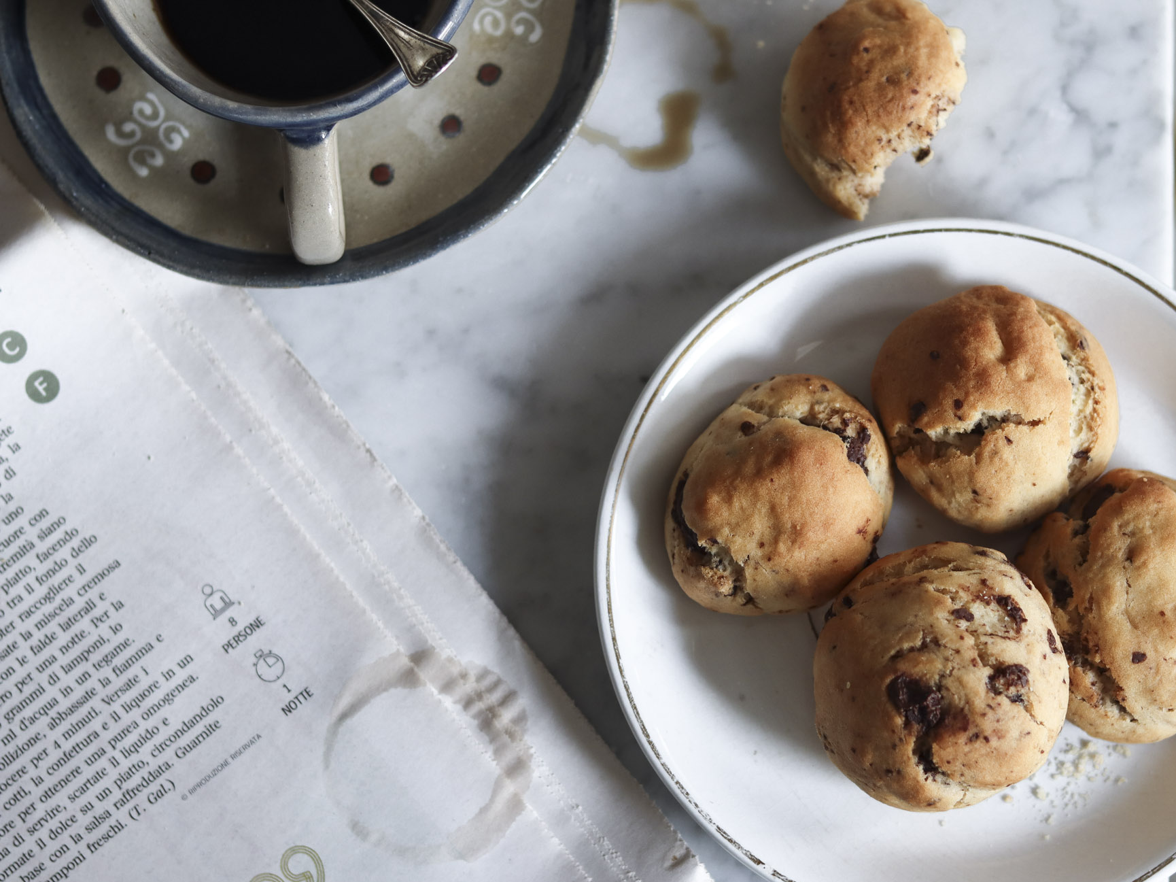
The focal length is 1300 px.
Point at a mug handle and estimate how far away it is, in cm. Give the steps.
Position in the image: (313, 195)
Edges: (309, 130), (319, 263)
Size in the image = sqrt((319 - 309)**2 + (263 - 130)**2) = 133 px
True size ~ 3.4 cm
Distance = focal length * true size / size in the image = 1300 * 3.4 / 133 = 33.2 cm
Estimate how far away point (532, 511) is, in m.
0.386
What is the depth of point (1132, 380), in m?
0.377
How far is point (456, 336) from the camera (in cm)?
38.5
